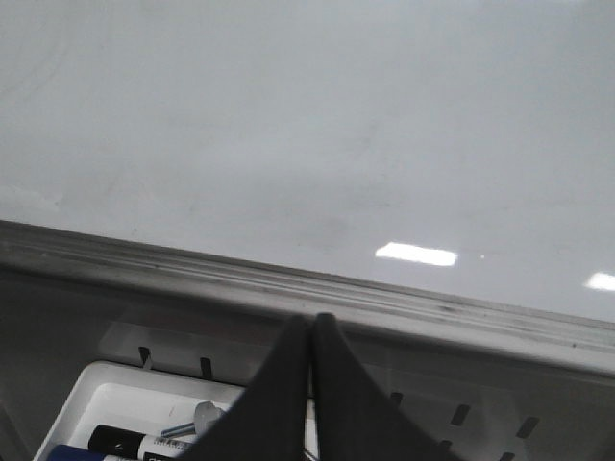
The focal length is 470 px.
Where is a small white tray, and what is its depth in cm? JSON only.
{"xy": [111, 394], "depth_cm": 31.0}
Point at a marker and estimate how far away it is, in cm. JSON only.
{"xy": [111, 441], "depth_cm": 28.7}
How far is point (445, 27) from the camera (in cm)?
18.7
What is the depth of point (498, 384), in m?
0.252
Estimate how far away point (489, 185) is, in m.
0.186
